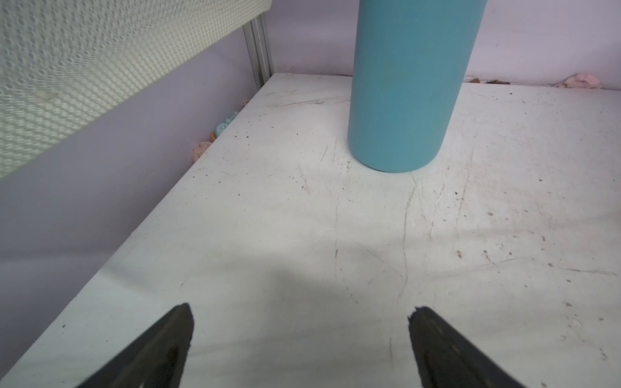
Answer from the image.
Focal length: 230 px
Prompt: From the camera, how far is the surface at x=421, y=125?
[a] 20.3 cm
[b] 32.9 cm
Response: a

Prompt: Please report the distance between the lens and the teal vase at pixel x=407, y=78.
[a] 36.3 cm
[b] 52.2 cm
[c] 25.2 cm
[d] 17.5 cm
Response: d

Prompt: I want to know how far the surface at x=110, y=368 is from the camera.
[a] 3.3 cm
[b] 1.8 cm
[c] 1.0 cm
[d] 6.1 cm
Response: d

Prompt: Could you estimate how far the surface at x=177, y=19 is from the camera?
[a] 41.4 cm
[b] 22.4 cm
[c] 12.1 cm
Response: c

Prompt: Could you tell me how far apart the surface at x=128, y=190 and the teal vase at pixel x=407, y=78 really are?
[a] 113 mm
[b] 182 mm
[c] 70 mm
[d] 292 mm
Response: d

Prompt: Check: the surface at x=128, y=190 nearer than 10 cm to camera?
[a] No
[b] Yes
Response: a

